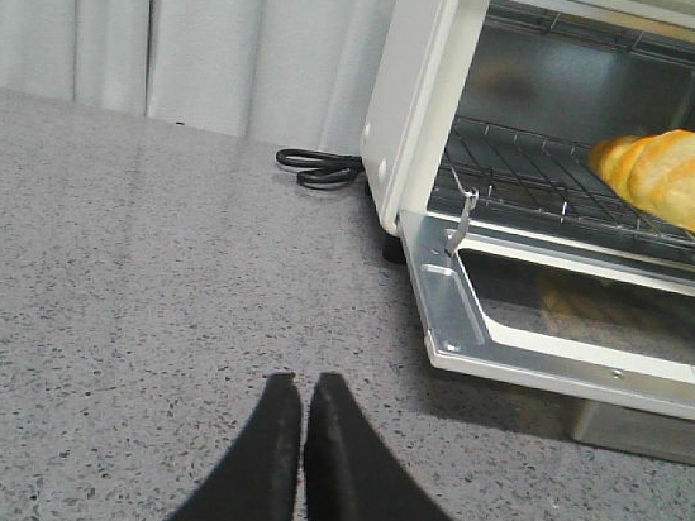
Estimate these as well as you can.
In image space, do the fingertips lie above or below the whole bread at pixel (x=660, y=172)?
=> below
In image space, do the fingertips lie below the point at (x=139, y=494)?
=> no
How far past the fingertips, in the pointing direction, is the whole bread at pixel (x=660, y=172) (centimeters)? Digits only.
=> 26.7
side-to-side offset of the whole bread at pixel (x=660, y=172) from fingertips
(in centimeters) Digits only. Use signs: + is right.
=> 21.4
